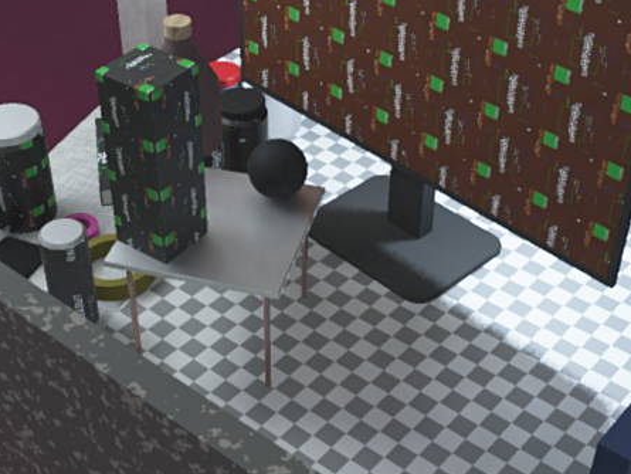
What's the depth to the can at (68, 266)?
=> 3.9 ft
What depth would a depth sensor at the camera report for the box at (153, 151)?
=> 3.4 ft
What's the camera depth reading for the monitor at (462, 71)?
=> 3.9 ft
Say whether the jar at (16, 168) is located less than 9 ft from the camera that shot this.
=> yes
Find the distance between pixel (590, 180) and the camera.
=> 3.7 ft
